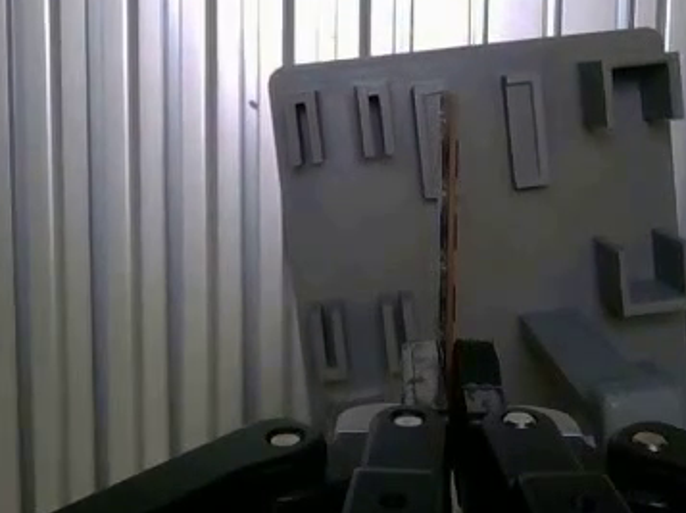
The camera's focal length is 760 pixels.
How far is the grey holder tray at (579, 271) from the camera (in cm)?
40.3
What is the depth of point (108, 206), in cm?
39.4
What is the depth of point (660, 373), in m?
0.29
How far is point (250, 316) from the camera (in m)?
0.40
